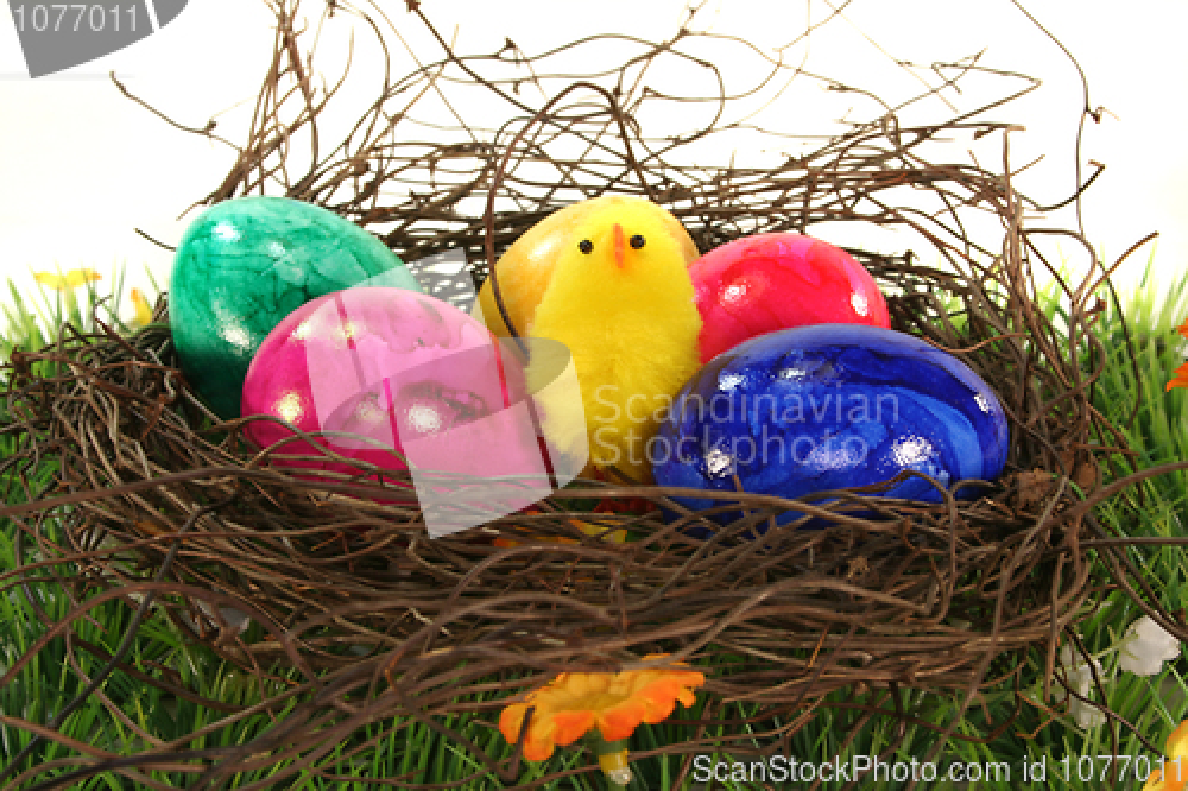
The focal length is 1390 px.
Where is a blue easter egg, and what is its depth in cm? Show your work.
Position in the image: (830, 419)
Edges: (664, 424), (1001, 409)
Size in pixels = sqrt((1001 - 664)^2 + (424 - 409)^2) = 337 px
Real size: about 5.7 cm
Distance = focal length * real size / size in pixels = 1390 * 5.7 / 337 = 23.5 cm
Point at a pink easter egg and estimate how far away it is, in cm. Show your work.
Position in the image: (388, 385)
Edges: (253, 364), (531, 426)
Size in pixels = sqrt((531 - 253)^2 + (426 - 364)^2) = 285 px
Real size: about 5.1 cm
Distance = focal length * real size / size in pixels = 1390 * 5.1 / 285 = 24.9 cm
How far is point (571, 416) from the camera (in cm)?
25.5
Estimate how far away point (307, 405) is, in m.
0.245
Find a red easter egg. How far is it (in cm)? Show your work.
Position in the image: (780, 288)
Edges: (697, 295), (875, 283)
Size in pixels = sqrt((875 - 697)^2 + (295 - 283)^2) = 178 px
Real size: about 3.5 cm
Distance = focal length * real size / size in pixels = 1390 * 3.5 / 178 = 27.3 cm
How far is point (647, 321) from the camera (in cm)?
26.5
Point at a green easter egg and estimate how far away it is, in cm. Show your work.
Position in the image: (260, 281)
Edges: (174, 343), (348, 222)
Size in pixels = sqrt((348 - 174)^2 + (343 - 222)^2) = 212 px
Real size: about 4.2 cm
Distance = focal length * real size / size in pixels = 1390 * 4.2 / 212 = 27.5 cm
